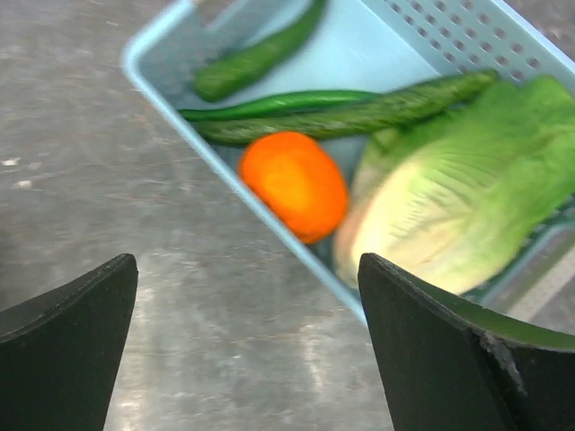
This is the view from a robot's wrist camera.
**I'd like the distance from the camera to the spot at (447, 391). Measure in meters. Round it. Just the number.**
0.09

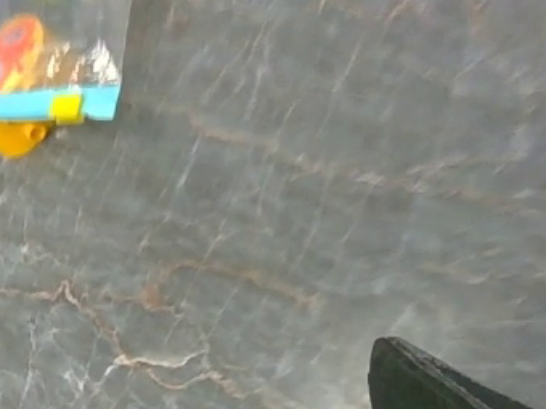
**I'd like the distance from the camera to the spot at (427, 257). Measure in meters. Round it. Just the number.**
0.23

